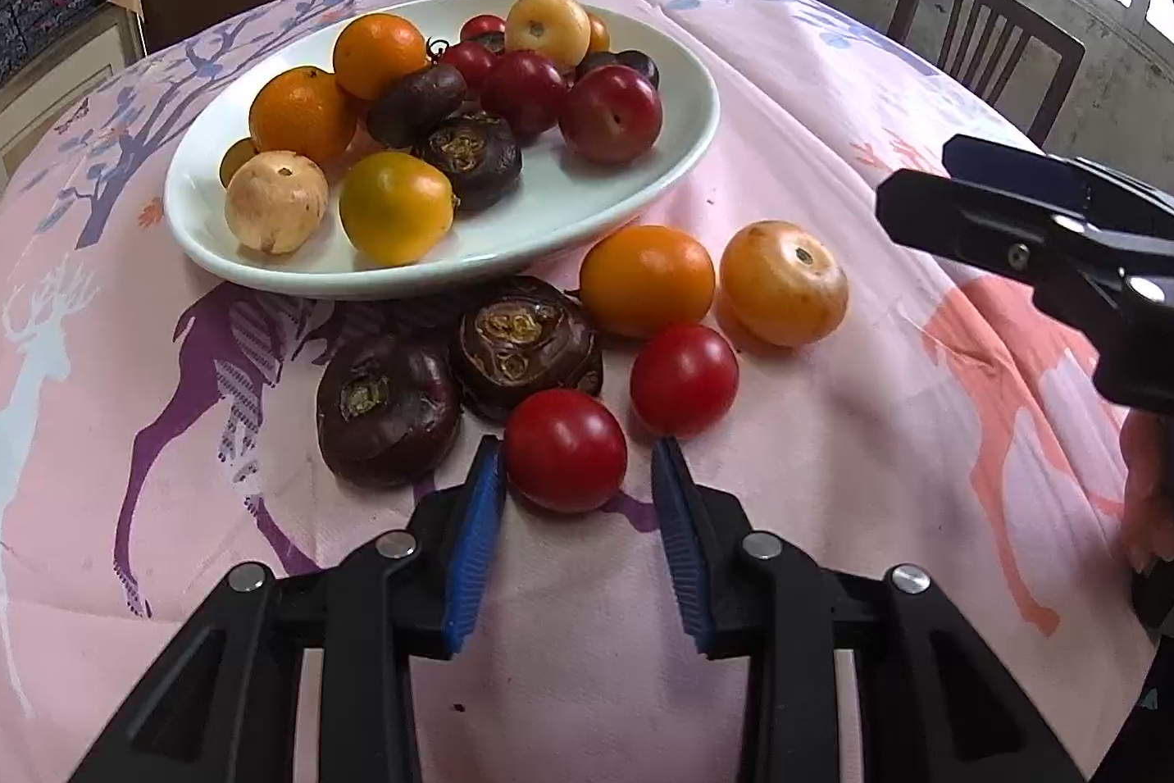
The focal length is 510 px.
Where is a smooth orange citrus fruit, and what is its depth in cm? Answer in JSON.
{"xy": [647, 279], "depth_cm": 13.9}
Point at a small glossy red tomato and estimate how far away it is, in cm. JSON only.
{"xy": [565, 449], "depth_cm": 10.9}
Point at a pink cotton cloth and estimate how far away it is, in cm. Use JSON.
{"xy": [815, 132], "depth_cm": 23.7}
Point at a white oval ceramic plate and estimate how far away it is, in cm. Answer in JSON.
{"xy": [667, 132], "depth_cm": 20.3}
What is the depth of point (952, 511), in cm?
11.5
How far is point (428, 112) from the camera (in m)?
0.17
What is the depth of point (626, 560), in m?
0.12
